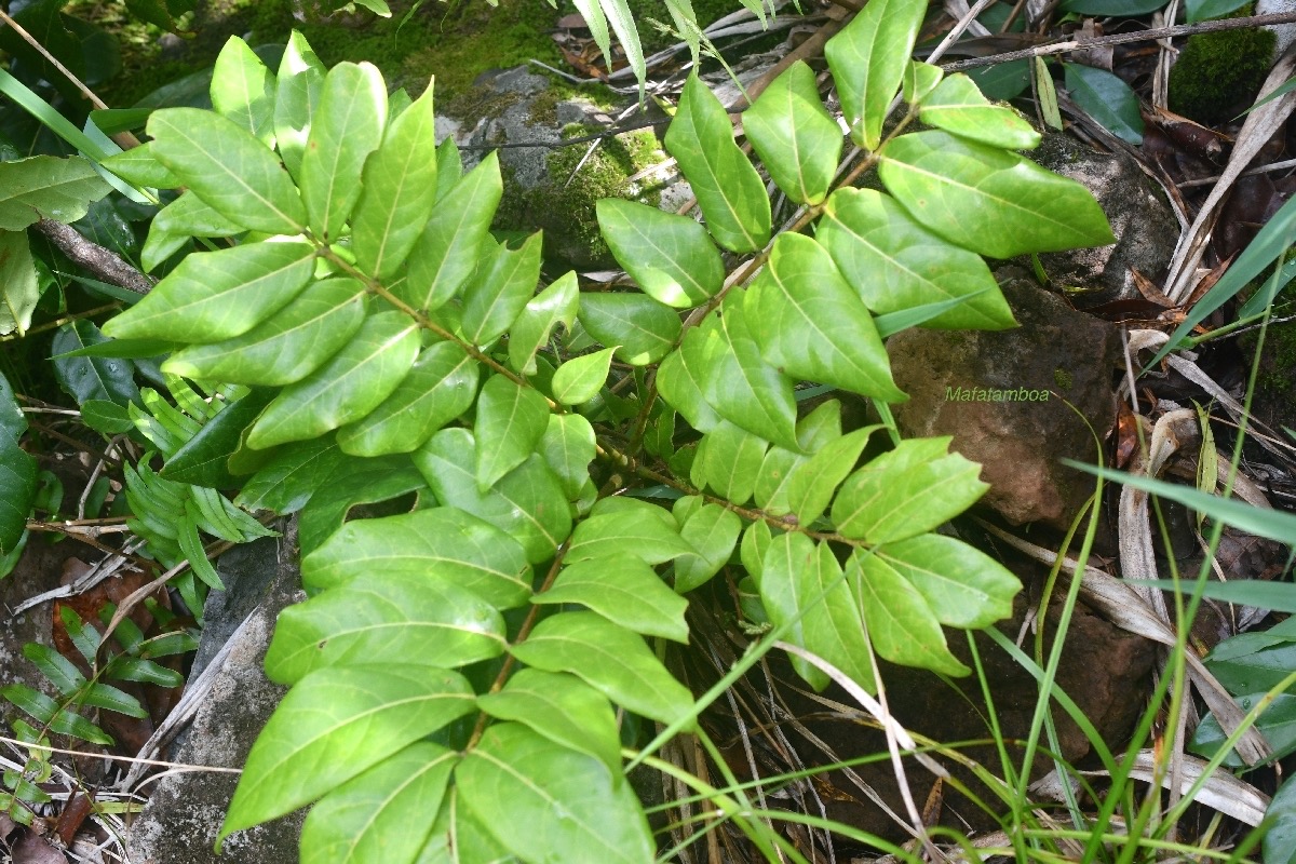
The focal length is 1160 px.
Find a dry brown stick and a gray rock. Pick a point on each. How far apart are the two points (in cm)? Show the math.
Dry brown stick: at (95, 257), depth ≈ 59.2 cm
Gray rock: at (1016, 423), depth ≈ 50.8 cm
Gap across the image ≈ 45.2 cm
Depth gap = 59.2 - 50.8 = 8.4 cm
Straight-line distance = sqrt(gap across the image^2 + depth gap^2) = sqrt(45.2^2 + 8.4^2) = 46.0 cm
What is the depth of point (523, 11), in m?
0.734
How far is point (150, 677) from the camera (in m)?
0.632
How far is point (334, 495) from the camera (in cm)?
47.5
